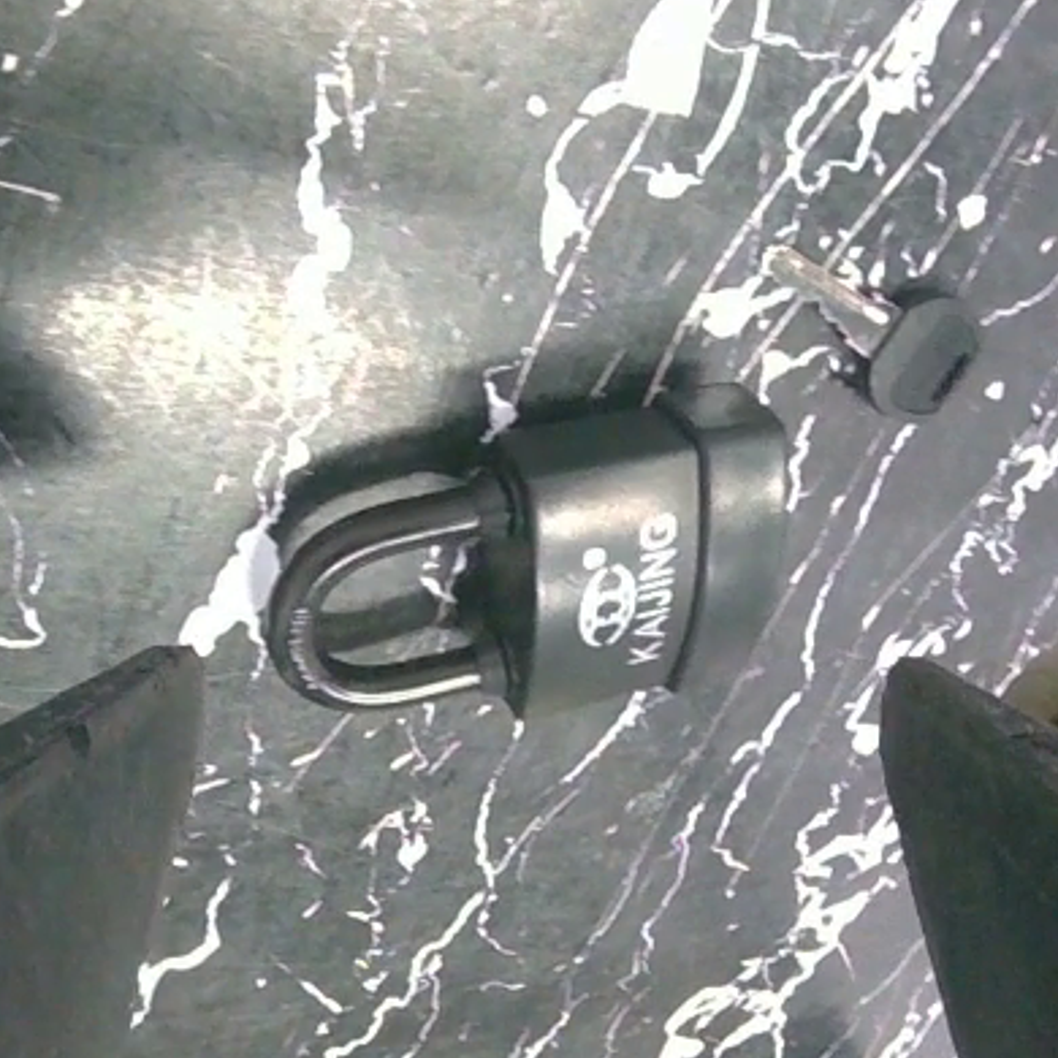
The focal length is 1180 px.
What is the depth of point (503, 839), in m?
0.264
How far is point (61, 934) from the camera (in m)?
0.107
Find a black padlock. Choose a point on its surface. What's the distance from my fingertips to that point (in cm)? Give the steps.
Where the fingertips would meet: pixel (534, 677), depth ≈ 14.9 cm
Black padlock: pixel (619, 514), depth ≈ 19.0 cm
Ahead = object depth - fingertip depth = 19.0 - 14.9 = 4.1 cm
Right of the fingertips ≈ 1.3 cm
Down from the fingertips ≈ -2.1 cm
Total distance = √(ahead² + right² + down²) = √(4.1² + 1.3² + (-2.1)²) = 4.8 cm
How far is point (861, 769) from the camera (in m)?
0.322
